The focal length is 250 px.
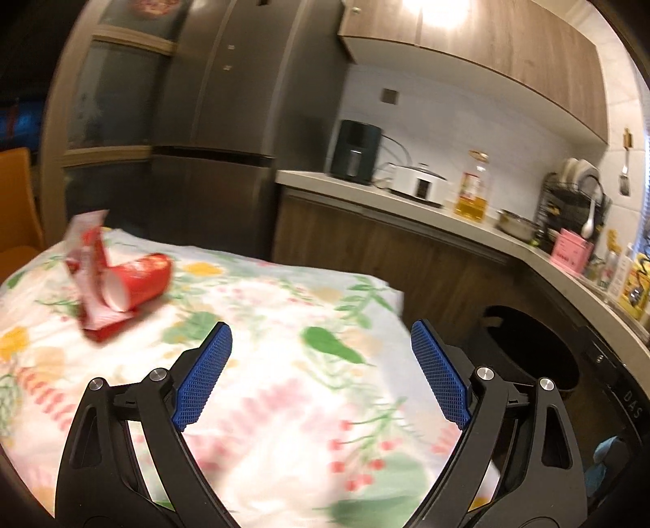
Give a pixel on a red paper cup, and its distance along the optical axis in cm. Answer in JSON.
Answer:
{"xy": [138, 280], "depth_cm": 21.9}

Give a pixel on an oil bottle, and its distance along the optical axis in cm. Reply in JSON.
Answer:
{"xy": [473, 187], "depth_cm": 96.0}

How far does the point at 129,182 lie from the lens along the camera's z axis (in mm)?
921

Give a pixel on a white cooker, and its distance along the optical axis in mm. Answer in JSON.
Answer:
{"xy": [419, 185], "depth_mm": 955}

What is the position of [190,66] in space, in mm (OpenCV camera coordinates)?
(-578, -841, 719)

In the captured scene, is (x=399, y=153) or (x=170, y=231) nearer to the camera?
(x=170, y=231)

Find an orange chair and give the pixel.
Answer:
(16, 195)

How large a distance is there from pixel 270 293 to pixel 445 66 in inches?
50.15

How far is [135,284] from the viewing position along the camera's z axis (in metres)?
0.213

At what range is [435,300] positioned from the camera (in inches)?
33.47

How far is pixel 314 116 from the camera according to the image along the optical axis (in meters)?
0.981

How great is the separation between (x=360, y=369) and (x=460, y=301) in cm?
72.2

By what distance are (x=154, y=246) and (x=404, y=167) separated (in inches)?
38.29

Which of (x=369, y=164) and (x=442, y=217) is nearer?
(x=442, y=217)

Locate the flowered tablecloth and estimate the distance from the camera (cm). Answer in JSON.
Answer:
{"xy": [284, 366], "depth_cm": 24.6}

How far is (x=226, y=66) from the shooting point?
26.70 inches

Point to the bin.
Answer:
(532, 349)

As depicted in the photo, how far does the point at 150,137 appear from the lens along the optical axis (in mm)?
920

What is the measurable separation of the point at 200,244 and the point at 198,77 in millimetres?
731

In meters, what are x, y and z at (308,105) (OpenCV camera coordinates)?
(-0.061, -0.643, 0.898)

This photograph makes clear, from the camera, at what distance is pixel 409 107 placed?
1121 millimetres

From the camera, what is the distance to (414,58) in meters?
0.847
